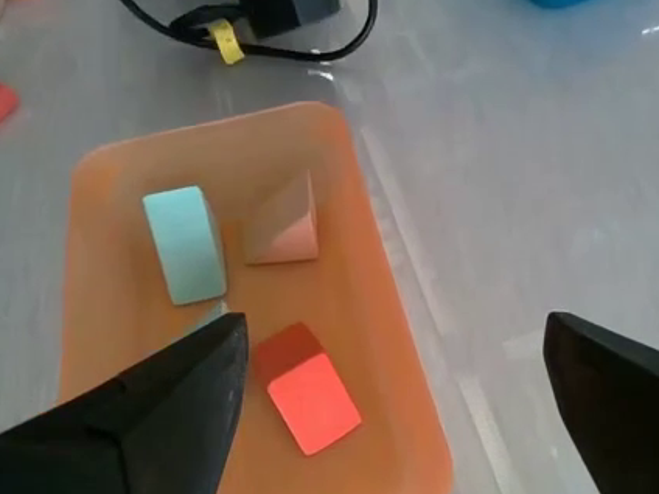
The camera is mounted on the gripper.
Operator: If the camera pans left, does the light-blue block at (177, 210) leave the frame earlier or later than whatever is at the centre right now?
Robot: later
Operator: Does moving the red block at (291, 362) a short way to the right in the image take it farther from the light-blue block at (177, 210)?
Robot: yes
